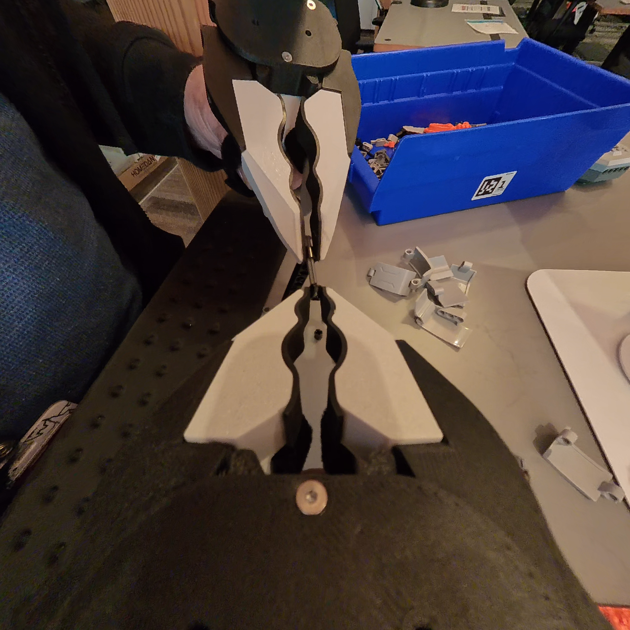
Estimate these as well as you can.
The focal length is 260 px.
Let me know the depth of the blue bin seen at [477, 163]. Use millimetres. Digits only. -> 267
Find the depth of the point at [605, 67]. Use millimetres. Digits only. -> 1751
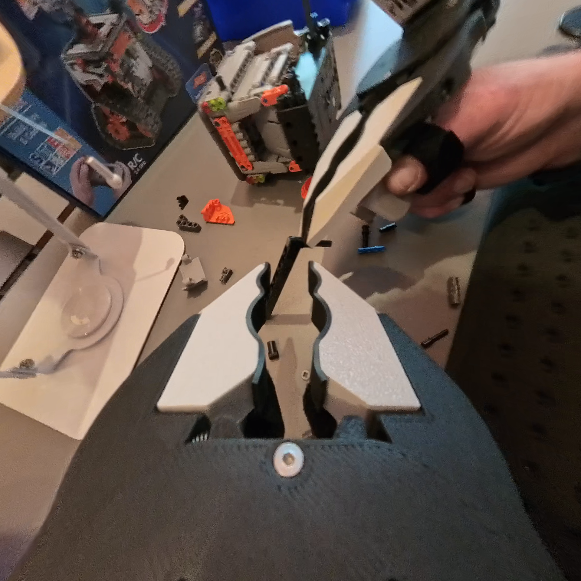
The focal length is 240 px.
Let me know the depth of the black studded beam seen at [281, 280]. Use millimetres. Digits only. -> 177
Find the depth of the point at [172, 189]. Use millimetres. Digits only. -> 327
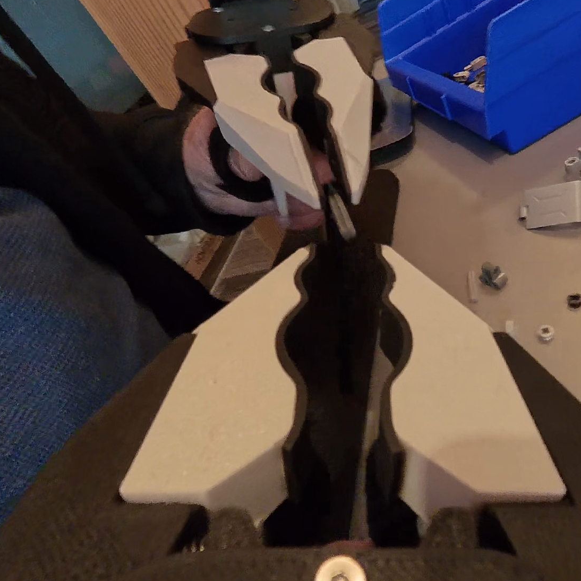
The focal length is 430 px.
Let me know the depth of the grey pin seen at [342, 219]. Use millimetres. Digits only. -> 130
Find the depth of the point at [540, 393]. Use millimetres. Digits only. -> 74
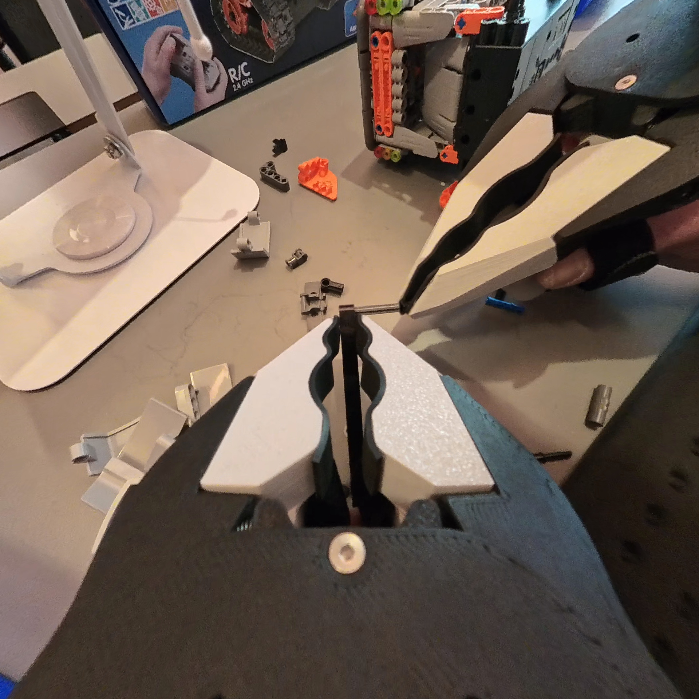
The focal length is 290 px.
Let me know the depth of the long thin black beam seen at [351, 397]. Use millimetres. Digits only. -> 151
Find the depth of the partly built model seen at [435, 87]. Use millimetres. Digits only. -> 197
